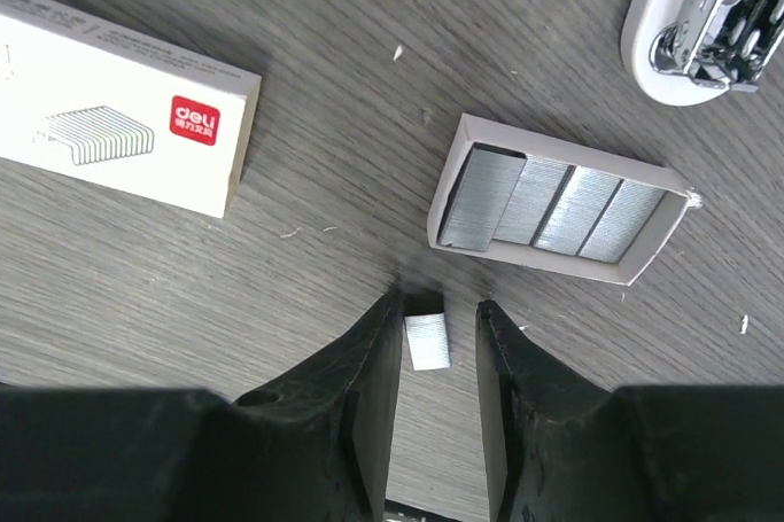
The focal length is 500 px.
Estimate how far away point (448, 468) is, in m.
0.224
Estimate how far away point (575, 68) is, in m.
0.107
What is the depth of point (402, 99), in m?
0.109
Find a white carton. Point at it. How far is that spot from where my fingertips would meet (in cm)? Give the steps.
Where the fingertips would meet: at (436, 304), depth ~ 14.9 cm
White carton: at (91, 102), depth ~ 8.9 cm
Forward = object depth - fingertip depth = 8.9 - 14.9 = -6.0 cm
Right of the fingertips ~ -6.2 cm
Down from the fingertips ~ -4.3 cm
Total distance = sqrt(forward**2 + right**2 + down**2) = sqrt((-6.0)**2 + (-6.2)**2 + (-4.3)**2) = 9.6 cm
